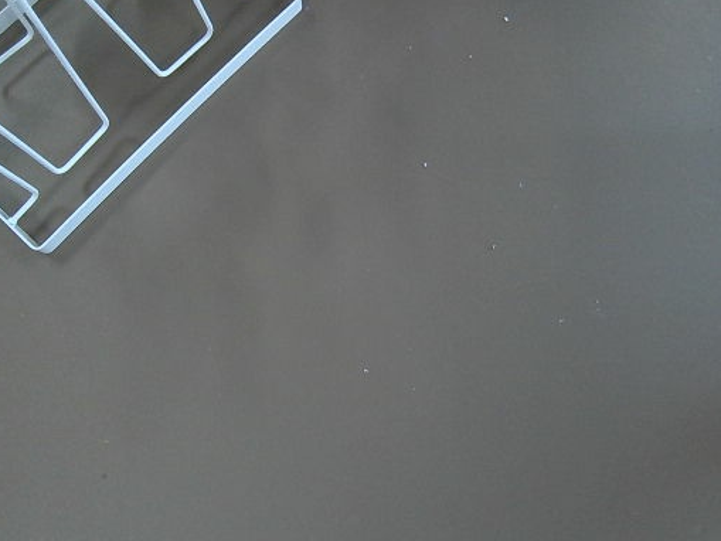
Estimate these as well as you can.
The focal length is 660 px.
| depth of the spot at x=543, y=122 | 41.8cm |
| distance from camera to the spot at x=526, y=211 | 41.0cm |
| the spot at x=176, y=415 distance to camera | 38.9cm |
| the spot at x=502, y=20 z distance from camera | 42.6cm |
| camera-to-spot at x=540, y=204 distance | 41.1cm |
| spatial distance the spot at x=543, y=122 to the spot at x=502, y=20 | 7.3cm |
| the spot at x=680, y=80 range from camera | 42.4cm |
